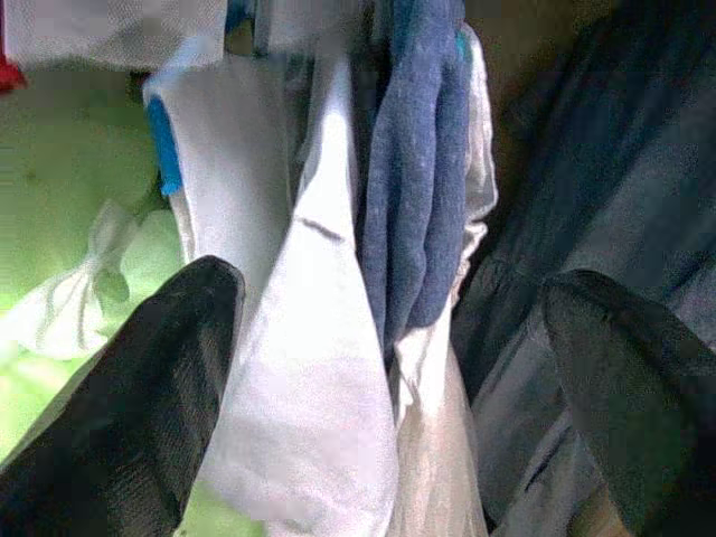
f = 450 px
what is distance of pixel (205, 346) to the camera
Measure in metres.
approx. 0.077 m
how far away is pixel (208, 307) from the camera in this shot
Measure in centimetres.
approx. 7.8 cm
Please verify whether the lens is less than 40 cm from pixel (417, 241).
yes
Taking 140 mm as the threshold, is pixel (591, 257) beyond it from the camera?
yes
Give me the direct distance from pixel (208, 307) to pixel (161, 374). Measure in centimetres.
approx. 1.8 cm
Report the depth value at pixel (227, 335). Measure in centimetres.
approx. 9.1 cm
